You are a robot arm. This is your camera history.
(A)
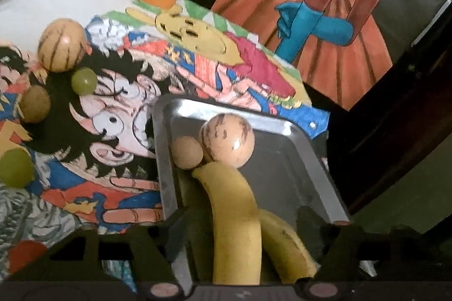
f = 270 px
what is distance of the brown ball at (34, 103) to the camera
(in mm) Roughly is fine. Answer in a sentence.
The camera's distance to the brown ball at (34, 103) comes out to 158 millimetres.
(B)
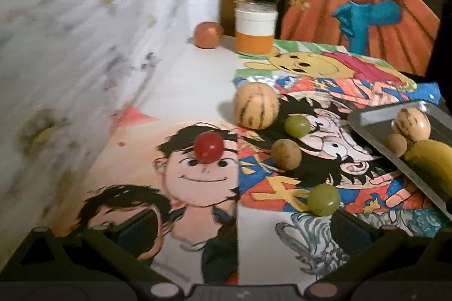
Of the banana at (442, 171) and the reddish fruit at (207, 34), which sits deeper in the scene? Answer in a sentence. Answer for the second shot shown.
Between the banana at (442, 171) and the reddish fruit at (207, 34), the more distant from the lens is the reddish fruit.
